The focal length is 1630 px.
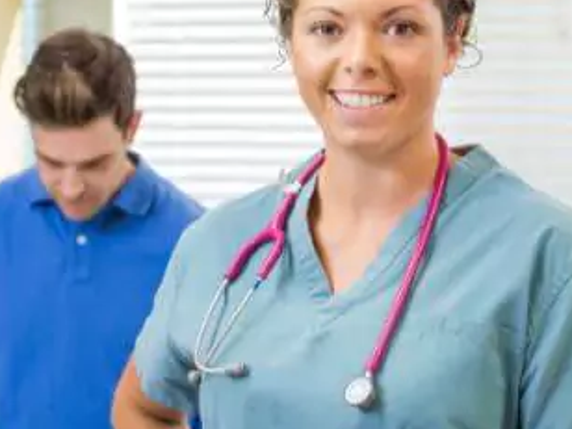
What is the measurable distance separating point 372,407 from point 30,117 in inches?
46.3

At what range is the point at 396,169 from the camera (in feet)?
4.27

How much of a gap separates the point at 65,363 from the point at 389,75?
4.02ft

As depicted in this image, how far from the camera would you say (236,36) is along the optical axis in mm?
3794

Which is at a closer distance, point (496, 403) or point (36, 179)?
point (496, 403)

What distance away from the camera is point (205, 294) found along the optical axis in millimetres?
1388

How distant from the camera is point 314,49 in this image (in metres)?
1.28

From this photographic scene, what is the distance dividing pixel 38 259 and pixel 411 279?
1.22m

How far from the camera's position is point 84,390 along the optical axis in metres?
2.35

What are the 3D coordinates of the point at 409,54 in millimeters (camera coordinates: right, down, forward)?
(92, -120, 1244)

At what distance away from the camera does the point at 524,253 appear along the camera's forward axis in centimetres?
122

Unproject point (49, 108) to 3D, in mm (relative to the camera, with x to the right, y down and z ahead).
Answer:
(-325, -146, 2231)

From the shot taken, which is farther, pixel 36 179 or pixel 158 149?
pixel 158 149

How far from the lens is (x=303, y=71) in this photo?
50.4 inches

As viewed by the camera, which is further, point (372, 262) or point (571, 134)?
point (571, 134)

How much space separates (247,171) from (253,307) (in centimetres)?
246

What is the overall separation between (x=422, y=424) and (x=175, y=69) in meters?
2.71

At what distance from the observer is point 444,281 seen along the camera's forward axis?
125 centimetres

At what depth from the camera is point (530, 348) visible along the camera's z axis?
47.6 inches

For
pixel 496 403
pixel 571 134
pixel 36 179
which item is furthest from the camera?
pixel 571 134

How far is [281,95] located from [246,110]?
0.09m

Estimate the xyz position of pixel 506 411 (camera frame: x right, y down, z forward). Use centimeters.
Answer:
(16, 14, 121)

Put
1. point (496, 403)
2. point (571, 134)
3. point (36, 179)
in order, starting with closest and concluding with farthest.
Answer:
point (496, 403) → point (36, 179) → point (571, 134)
